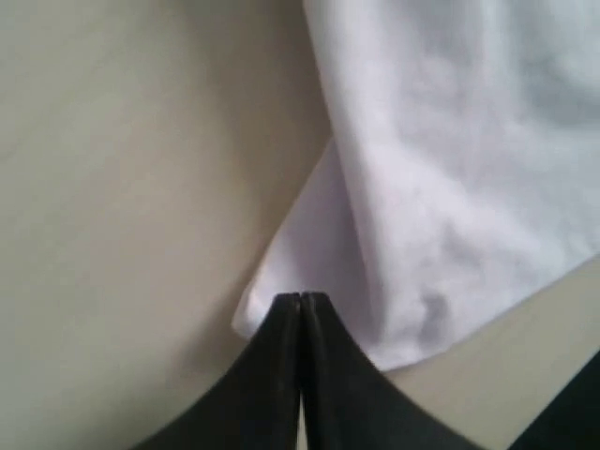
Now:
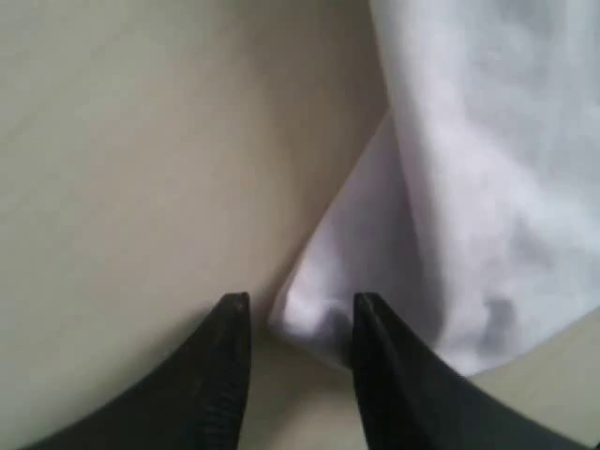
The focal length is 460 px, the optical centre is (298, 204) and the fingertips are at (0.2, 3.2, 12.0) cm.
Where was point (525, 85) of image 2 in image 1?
[451, 107]
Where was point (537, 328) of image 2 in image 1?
[469, 320]
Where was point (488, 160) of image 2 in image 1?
[420, 174]
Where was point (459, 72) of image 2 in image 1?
[391, 97]
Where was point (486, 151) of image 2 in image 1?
[418, 165]
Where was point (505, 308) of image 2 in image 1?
[440, 304]
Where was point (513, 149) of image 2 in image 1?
[442, 163]
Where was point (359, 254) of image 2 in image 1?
[312, 259]
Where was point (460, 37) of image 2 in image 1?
[392, 66]
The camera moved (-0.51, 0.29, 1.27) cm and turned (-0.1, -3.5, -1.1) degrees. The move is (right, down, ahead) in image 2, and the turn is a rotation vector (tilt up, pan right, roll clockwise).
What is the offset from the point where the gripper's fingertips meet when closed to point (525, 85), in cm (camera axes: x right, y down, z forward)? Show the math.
In image 1: (451, 107)
Lens distortion: small
Corrected for the turn = (451, 107) rotated by (0.1, 3.5, 1.1) degrees = (485, 107)
Parallax in x = 485 - 525 = -40 px
Pixels from centre = 485 - 298 = 187 px
Depth = (focal length * move right - pixels from centre * move ahead) / parallax = (460 * (-0.51) - 187 * 1.27) / (-40) = (-234.6 - 237.49) / (-40) = -472.09 / (-40) = 11.8 cm
Right of the camera = (x - centre x) * depth / focal length = (525 - 298) * 11.8 / 460 = 5.8 cm
Down from the camera = (y - centre y) * depth / focal length = (85 - 204) * 11.8 / 460 = -3.1 cm
From the fingertips = (right, down, depth) - fingertips = (5.8, -3.1, 11.8) - (0.2, 3.2, 12.0) = (5.6, -6.3, -0.2) cm
Between the fingers? no
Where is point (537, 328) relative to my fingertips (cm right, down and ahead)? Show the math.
In image 1: (469, 320)
Lens distortion: small
Corrected for the turn = (469, 320) rotated by (0.1, 3.5, 1.1) degrees = (499, 326)
Parallax in x = 499 - 537 = -38 px
Pixels from centre = 499 - 298 = 201 px
Depth = (focal length * move right - pixels from centre * move ahead) / parallax = (460 * (-0.51) - 201 * 1.27) / (-38) = (-234.6 - 255.27) / (-38) = -489.87 / (-38) = 12.9 cm
Right of the camera = (x - centre x) * depth / focal length = (537 - 298) * 12.9 / 460 = 6.7 cm
Down from the camera = (y - centre y) * depth / focal length = (328 - 204) * 12.9 / 460 = 3.5 cm
From the fingertips = (right, down, depth) - fingertips = (6.7, 3.5, 12.9) - (0.2, 3.2, 12.0) = (6.5, 0.3, 0.9) cm
Between the fingers? no
